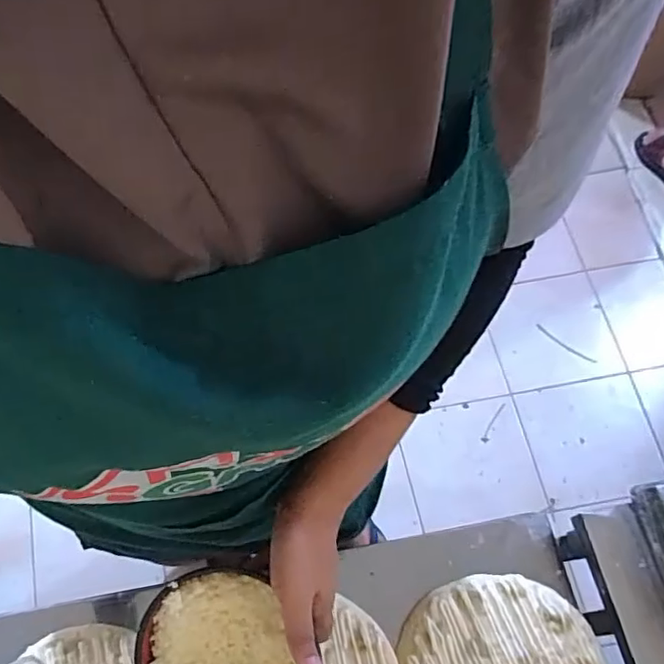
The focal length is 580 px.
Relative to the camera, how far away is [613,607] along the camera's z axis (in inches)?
22.59

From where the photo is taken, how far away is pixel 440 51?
0.602 feet

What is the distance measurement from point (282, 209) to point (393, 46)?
5.3 centimetres

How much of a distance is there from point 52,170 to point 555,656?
2.025ft

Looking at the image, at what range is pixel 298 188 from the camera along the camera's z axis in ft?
0.652

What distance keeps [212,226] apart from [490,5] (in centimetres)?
10.3

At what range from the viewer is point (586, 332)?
1.672 m

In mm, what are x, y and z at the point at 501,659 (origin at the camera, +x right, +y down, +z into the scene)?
(168, 333, 553)

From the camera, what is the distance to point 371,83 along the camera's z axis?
0.613 ft

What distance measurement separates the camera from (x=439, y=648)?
54.9 centimetres

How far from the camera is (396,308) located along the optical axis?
0.670 ft

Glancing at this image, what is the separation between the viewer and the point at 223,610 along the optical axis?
16.79 inches

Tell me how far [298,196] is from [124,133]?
57 mm

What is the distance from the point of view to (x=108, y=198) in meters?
0.176

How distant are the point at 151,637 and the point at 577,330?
4.924 feet

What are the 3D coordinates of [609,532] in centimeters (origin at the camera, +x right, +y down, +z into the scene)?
(29.1, 22.2, 62.9)

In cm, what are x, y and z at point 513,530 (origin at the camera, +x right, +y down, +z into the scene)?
(20.1, 23.2, 65.6)
